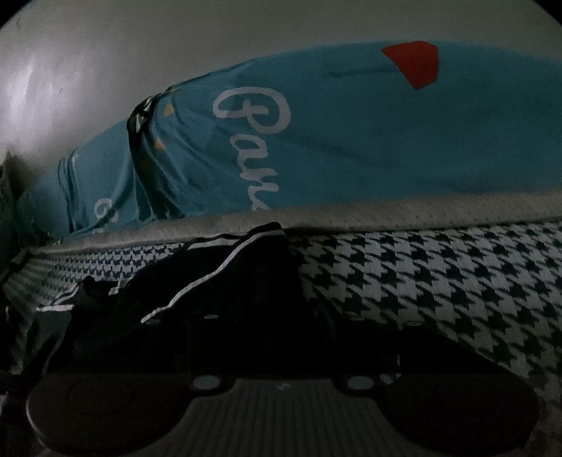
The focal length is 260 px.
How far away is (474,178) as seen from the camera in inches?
7.68

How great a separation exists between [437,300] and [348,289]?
6.3 centimetres

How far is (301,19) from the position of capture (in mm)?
243

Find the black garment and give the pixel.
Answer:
[225, 299]

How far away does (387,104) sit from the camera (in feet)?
0.659

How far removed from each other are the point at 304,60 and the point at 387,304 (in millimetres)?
230

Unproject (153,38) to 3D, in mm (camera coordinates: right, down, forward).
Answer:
(-206, -325, 281)

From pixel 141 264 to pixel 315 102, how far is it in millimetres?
260

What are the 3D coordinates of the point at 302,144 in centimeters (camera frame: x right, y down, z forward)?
(1.9, -9.5, 23.8)

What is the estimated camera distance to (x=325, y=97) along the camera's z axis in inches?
8.50

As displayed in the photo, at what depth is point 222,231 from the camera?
0.271 m

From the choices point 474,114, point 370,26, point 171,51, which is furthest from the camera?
point 171,51

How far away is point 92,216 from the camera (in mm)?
380

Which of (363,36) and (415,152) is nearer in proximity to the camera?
(415,152)

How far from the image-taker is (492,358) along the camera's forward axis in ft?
0.343

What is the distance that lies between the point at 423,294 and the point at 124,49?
0.536m

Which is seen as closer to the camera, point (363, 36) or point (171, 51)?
point (363, 36)

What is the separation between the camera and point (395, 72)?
18.8cm
